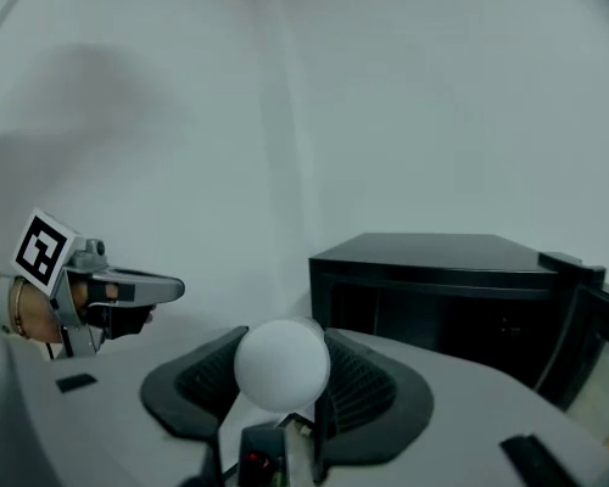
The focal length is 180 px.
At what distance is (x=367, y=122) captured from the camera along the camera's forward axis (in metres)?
0.500

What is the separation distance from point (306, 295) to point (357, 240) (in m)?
0.333

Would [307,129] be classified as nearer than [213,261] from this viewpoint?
No

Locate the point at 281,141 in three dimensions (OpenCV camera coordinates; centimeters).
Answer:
(-7.7, -36.7, 60.9)

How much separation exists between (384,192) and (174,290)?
559 millimetres

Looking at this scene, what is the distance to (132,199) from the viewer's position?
12.25 inches

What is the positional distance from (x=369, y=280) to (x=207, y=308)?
46.6 centimetres

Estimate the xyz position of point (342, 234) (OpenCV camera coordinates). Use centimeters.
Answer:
(13.0, -3.1, 61.7)

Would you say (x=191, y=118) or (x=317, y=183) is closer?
(x=191, y=118)

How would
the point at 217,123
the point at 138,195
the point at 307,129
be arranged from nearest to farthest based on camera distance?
the point at 138,195
the point at 217,123
the point at 307,129

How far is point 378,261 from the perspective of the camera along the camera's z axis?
0.235 metres

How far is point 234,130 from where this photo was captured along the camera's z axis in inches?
20.92

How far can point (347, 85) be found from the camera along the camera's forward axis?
49.6 centimetres

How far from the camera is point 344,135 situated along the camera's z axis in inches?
21.50

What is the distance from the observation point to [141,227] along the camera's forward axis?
33.4cm

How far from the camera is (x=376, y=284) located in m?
0.234

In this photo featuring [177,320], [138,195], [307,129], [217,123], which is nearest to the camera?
[138,195]

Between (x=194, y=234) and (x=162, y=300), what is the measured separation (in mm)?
328

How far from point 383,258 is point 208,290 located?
18.51 inches

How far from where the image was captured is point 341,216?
0.606m

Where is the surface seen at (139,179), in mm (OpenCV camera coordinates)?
(-382, -151, 320)

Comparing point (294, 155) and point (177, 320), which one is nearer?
point (177, 320)

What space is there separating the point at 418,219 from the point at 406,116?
11.93 inches
